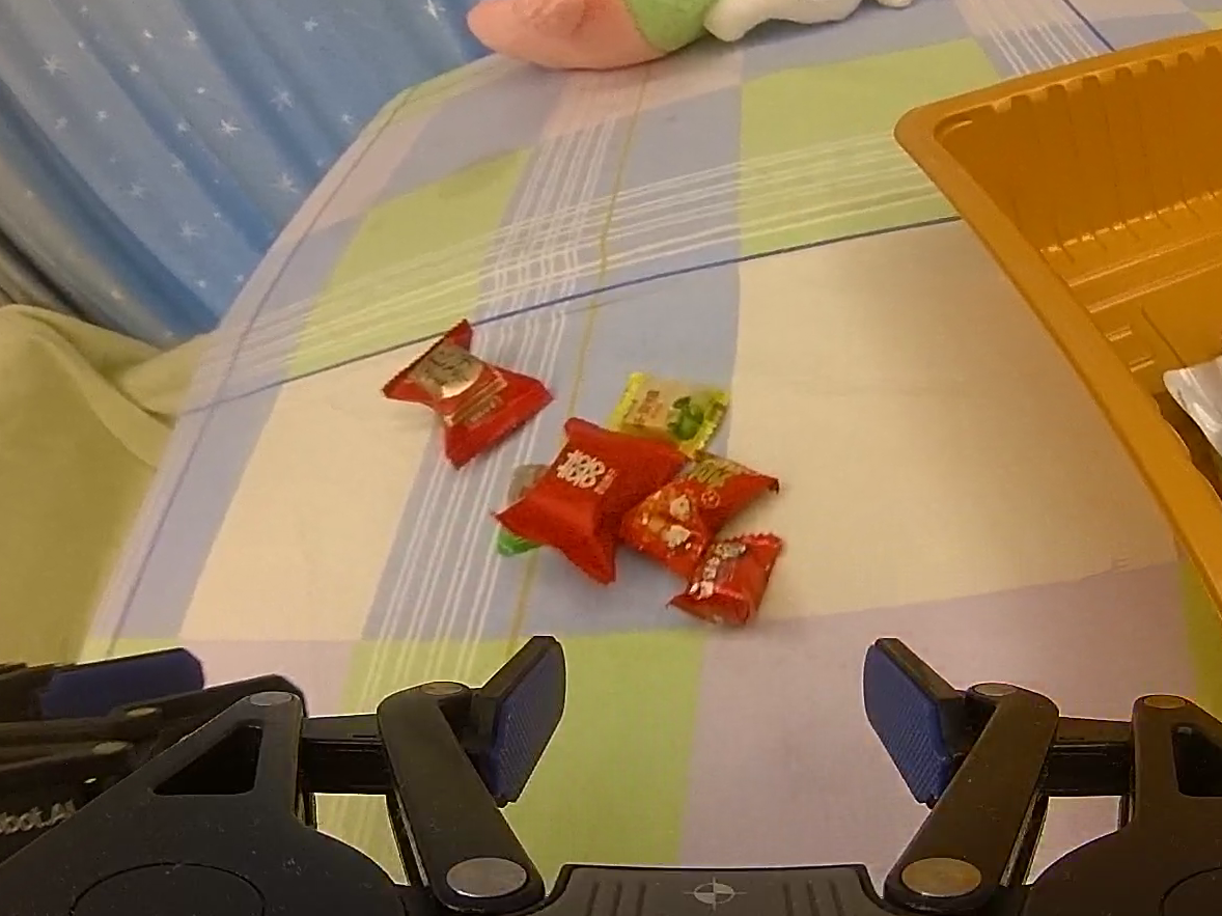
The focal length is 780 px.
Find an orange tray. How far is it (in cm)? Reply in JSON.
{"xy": [1167, 192], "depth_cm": 26.6}
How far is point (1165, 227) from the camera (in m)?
0.265
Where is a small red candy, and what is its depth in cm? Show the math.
Position in the image: (728, 585)
Edges: (702, 561), (764, 589)
Size in the image = sqrt((764 - 702)**2 + (589 - 561)**2) = 68 px
True size ~ 2.0 cm
Distance = focal length * true size / size in the image = 780 * 2.0 / 68 = 22.9 cm
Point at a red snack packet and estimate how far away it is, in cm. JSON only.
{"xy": [602, 473], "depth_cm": 25.9}
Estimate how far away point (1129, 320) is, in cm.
24.8
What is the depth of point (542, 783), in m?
0.225
